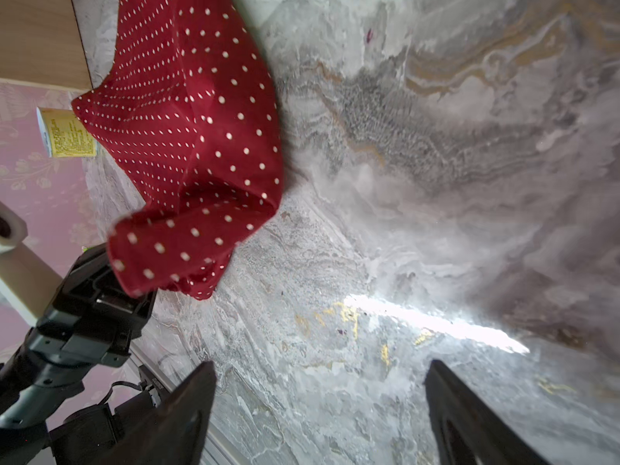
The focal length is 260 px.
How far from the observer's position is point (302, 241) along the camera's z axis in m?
0.177

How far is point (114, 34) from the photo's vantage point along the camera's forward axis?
0.328m

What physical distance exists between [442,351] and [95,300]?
10.68 inches

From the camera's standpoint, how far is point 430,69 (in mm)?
108

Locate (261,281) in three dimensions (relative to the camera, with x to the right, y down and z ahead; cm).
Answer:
(-4.0, 3.7, 21.7)

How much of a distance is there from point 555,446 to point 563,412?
15 millimetres

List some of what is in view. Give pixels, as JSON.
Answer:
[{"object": "cloth", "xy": [193, 140]}]

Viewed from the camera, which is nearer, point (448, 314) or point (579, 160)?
point (579, 160)

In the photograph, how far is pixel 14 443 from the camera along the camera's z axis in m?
0.255

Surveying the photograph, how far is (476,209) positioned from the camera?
10.6 cm

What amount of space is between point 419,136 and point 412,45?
0.036 m

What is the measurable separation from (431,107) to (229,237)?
0.127m

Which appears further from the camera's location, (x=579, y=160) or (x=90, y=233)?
(x=90, y=233)

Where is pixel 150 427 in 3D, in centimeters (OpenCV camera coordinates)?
(-4.0, 4.5, 6.7)

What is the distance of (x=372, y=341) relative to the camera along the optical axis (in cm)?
15.4

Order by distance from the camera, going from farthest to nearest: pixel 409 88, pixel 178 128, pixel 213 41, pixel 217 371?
1. pixel 217 371
2. pixel 178 128
3. pixel 213 41
4. pixel 409 88

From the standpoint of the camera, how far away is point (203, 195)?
17.5 centimetres

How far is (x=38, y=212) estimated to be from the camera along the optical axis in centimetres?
58.9
